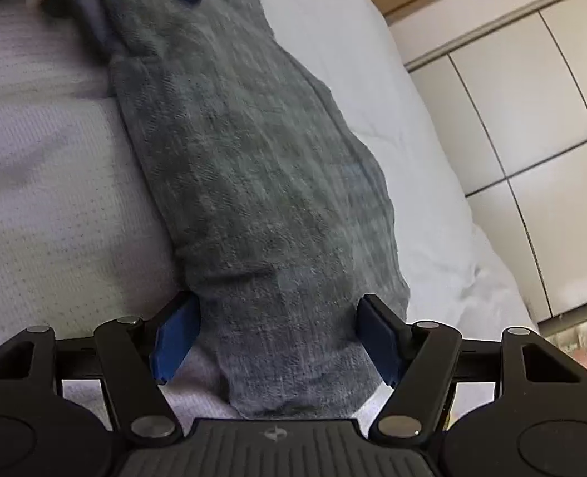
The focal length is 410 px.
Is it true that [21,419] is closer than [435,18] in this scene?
Yes

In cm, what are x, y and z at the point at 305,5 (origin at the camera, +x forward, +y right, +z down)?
(55.2, 1.9, -34.3)

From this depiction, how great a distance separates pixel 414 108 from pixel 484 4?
1.431 m

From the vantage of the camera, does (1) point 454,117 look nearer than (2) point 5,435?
No

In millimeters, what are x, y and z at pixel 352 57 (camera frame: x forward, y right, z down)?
(660, 101, -306)

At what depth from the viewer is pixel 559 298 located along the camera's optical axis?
80.50 inches

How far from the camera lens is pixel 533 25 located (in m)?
1.809

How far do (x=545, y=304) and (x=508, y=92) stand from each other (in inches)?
47.77

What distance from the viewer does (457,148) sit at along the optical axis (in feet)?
7.087

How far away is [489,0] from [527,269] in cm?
151.0

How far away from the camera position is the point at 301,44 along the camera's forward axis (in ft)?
1.577

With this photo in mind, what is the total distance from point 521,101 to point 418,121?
1.396 meters

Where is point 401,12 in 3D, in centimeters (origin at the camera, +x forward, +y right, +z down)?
(203.7, 60.9, -124.9)

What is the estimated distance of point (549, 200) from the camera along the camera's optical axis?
1.985 metres

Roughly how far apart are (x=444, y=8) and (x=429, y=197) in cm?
176.5

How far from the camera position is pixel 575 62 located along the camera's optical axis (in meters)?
1.755

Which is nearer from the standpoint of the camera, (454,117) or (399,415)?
(399,415)

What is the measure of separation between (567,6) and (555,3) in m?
0.073

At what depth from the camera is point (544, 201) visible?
1998 millimetres

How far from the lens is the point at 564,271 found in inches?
79.09

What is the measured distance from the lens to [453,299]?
0.597 meters
